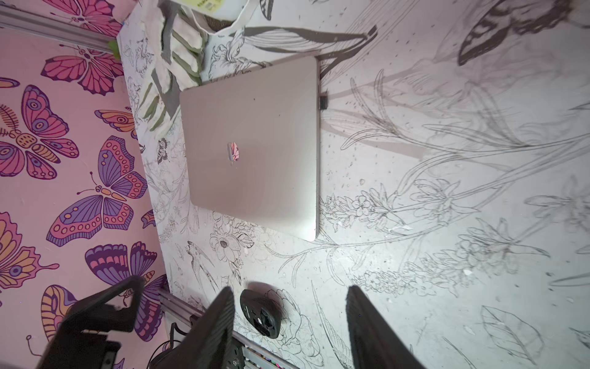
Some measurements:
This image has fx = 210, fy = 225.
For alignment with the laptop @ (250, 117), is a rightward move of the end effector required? No.
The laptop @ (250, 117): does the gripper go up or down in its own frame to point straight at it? Up.
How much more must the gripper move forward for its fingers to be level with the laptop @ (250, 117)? About 0.253 m.
